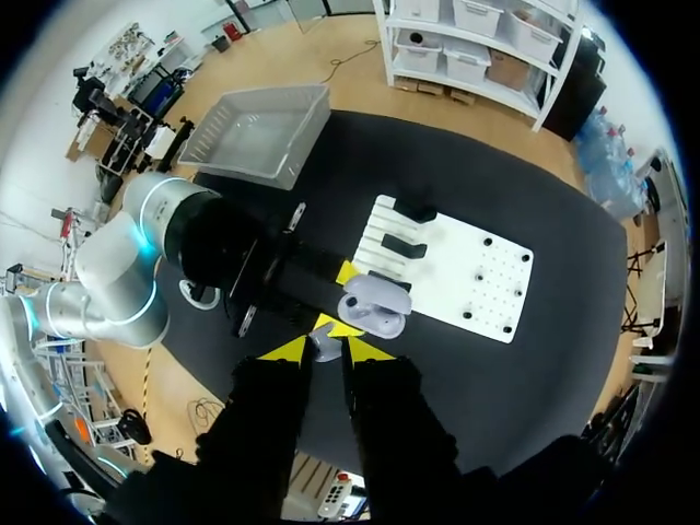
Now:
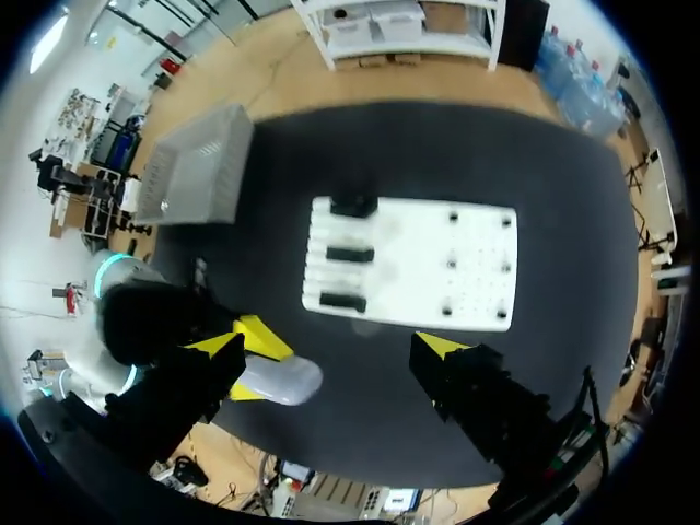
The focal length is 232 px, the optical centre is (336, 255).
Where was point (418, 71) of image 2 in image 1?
[468, 111]
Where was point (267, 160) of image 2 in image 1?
[338, 146]
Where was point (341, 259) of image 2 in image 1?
[390, 248]
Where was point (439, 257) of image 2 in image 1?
[469, 269]
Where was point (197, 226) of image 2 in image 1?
[246, 184]
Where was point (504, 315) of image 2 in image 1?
[509, 330]
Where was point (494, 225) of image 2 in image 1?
[516, 258]
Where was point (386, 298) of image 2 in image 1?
[421, 289]
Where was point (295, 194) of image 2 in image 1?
[357, 184]
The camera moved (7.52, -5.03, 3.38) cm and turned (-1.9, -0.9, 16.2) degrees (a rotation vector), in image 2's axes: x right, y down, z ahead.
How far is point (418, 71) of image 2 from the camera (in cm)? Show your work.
Match in image 1: (468, 111)
Lens distortion: too large to triangulate
Depth by eye ≈ 107.9 cm
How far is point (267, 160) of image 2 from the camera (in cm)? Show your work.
Match in image 1: (338, 146)
Lens distortion: too large to triangulate
Depth by eye ≈ 38.7 cm
